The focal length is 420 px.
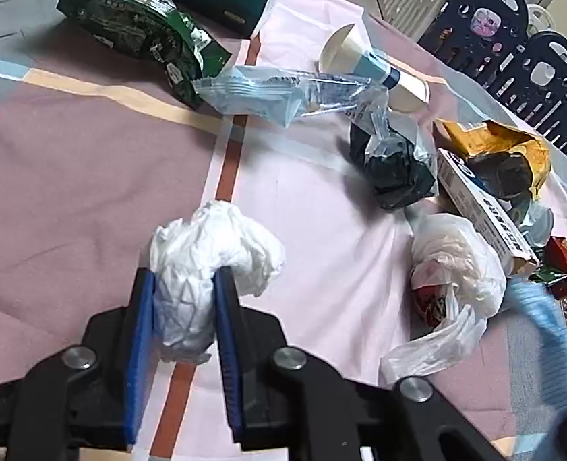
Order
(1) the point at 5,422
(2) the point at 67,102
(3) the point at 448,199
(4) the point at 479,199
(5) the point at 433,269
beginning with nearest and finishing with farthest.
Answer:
(1) the point at 5,422 < (2) the point at 67,102 < (5) the point at 433,269 < (4) the point at 479,199 < (3) the point at 448,199

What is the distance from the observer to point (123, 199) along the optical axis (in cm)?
20.2

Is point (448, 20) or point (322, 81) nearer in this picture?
point (322, 81)

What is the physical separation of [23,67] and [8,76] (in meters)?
0.013

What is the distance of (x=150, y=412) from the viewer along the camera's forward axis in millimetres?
161

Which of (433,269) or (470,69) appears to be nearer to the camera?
(433,269)

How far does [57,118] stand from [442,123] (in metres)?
0.345

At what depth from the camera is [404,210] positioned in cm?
30.9

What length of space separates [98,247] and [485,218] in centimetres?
26.7

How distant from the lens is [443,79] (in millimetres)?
491

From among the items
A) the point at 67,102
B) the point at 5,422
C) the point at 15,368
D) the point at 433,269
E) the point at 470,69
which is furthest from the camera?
the point at 470,69

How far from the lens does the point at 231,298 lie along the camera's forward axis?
4.15 inches

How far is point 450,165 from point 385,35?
0.248 m

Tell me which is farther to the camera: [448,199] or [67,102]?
[448,199]

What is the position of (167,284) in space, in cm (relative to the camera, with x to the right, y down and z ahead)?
(-3.1, 1.5, 11.0)

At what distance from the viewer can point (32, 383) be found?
0.063 metres

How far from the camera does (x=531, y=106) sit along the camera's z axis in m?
1.569

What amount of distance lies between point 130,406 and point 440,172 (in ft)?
1.122

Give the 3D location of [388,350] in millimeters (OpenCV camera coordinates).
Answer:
(65, 72, 239)

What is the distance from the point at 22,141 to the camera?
186 millimetres

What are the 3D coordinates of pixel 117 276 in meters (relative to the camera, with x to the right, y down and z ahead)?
(-0.076, 0.023, 0.182)

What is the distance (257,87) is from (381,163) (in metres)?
0.099

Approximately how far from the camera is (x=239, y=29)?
1.048 ft
